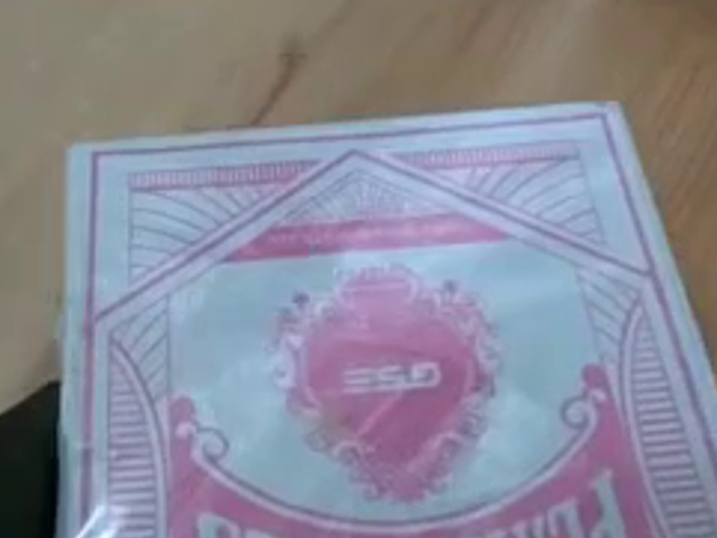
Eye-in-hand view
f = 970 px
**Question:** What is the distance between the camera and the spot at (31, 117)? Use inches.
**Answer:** About 5.8 inches

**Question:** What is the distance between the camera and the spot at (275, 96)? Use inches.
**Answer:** About 6.0 inches

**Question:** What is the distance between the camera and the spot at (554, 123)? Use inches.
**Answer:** About 4.5 inches

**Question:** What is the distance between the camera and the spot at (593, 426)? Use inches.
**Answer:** About 3.6 inches

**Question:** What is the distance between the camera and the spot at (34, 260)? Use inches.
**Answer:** About 5.3 inches

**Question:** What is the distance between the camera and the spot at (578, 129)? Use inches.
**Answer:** About 4.5 inches

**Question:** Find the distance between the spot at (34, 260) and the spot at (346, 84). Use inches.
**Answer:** About 2.2 inches

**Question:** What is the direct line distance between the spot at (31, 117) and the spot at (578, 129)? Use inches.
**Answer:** About 3.3 inches

